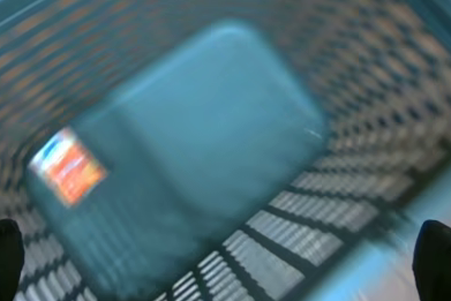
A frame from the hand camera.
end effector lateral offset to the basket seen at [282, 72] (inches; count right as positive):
3.7
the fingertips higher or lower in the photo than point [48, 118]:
lower
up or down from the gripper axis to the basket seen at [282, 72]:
down
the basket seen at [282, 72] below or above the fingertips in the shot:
above
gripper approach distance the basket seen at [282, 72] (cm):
41.3
